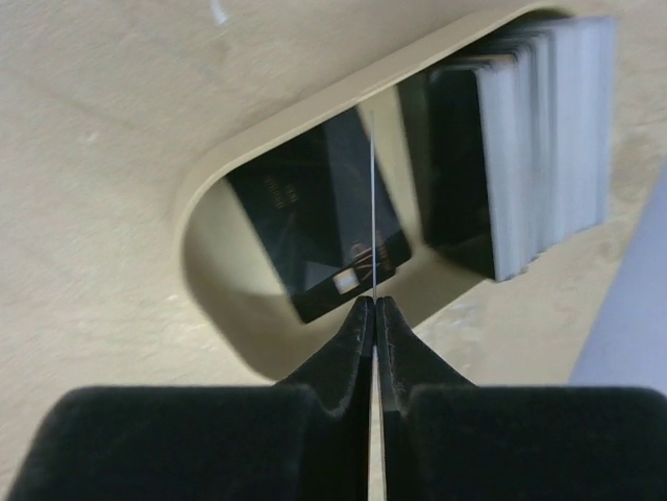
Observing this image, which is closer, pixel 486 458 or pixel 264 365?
pixel 486 458

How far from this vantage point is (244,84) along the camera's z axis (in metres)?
0.179

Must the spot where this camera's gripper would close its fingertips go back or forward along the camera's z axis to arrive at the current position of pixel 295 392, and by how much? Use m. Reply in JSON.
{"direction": "back", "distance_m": 0.114}

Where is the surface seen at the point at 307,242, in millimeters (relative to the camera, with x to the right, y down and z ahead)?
(-11, -3, 206)

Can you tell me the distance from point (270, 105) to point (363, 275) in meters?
0.088

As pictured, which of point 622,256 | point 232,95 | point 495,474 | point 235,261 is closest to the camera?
point 495,474

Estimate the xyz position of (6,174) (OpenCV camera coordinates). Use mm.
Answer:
(-110, -25, 164)

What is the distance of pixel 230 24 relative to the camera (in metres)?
0.170

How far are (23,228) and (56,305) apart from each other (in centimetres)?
3.2

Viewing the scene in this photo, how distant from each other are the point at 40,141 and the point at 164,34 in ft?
0.182

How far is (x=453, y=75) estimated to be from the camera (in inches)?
6.48

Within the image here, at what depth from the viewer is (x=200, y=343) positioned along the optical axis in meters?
0.212

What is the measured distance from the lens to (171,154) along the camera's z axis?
17.9 cm

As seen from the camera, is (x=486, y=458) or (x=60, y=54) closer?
(x=486, y=458)

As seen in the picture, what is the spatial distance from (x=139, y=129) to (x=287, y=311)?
0.321 feet

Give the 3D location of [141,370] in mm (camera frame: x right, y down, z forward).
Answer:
(-84, 53, 207)

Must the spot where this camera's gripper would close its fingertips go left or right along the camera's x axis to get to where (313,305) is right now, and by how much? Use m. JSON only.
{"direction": "left", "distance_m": 0.023}

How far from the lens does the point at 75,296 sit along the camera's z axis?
186 millimetres

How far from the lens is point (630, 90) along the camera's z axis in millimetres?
248

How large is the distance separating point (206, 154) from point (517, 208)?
0.125 m

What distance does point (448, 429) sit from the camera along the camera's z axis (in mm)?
31

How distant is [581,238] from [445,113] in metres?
0.164

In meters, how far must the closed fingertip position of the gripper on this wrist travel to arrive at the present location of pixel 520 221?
0.076

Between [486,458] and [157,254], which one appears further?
[157,254]

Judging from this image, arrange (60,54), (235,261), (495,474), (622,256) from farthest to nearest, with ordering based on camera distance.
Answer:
1. (622,256)
2. (235,261)
3. (60,54)
4. (495,474)

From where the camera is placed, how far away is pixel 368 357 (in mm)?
93

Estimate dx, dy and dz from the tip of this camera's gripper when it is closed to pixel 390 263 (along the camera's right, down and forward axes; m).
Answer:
(0.015, -0.011, 0.076)
